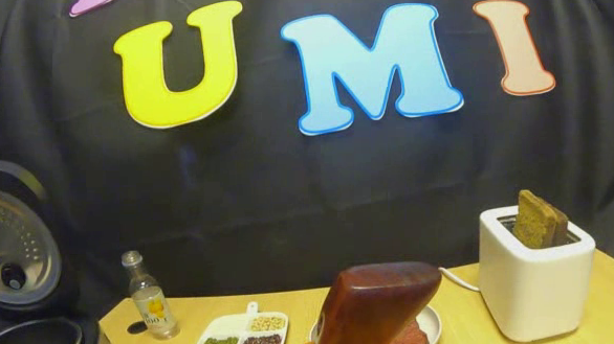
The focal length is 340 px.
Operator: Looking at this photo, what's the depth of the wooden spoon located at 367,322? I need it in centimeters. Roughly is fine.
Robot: Somewhere near 8 cm.
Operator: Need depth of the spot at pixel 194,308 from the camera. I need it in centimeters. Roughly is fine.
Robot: Looks like 68 cm.
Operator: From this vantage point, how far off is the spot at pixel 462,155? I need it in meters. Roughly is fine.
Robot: 0.69 m.
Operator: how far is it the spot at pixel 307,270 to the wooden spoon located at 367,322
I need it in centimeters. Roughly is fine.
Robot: 70 cm
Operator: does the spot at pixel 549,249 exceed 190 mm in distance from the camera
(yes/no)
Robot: Yes
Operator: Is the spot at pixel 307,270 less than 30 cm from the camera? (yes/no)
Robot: No
